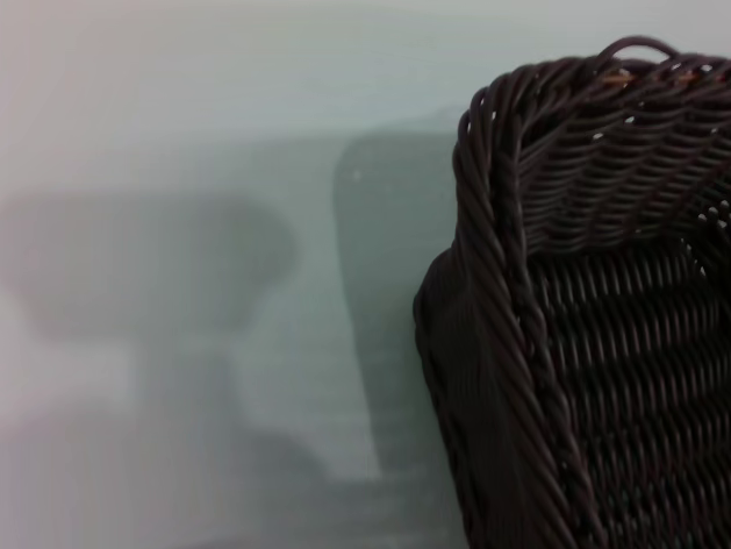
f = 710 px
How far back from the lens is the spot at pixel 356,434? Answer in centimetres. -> It's roughly 29.2 cm from the lens.
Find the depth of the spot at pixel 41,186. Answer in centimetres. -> Somewhere near 28.7 cm.
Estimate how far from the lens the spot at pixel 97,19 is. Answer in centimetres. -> Approximately 31.9 cm.
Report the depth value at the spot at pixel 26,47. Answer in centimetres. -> Approximately 30.4 cm.
